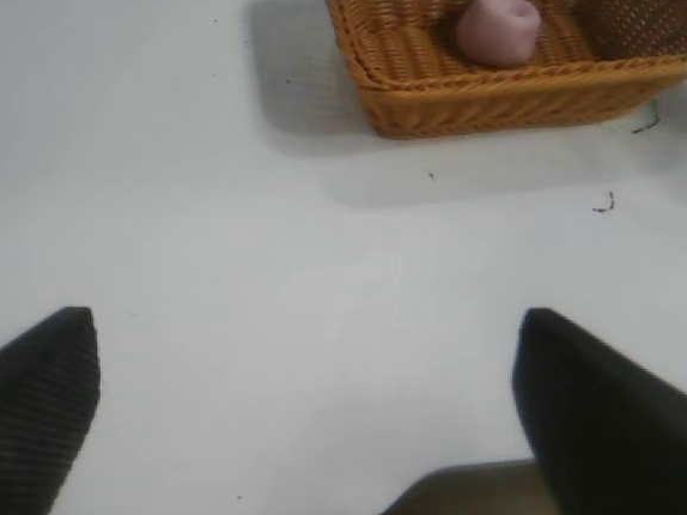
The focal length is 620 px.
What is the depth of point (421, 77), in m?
0.472
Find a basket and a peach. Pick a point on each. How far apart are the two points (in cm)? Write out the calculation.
Basket: at (400, 89), depth ≈ 36.5 cm
Peach: at (497, 28), depth ≈ 45.4 cm
Offset across the image ≈ 10.4 cm
Depth offset = 45.4 - 36.5 = 8.9 cm
Straight-line distance = sqrt(offset across the image^2 + depth offset^2) = sqrt(10.4^2 + 8.9^2) = 13.7 cm
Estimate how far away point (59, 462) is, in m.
0.107
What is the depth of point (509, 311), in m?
0.362
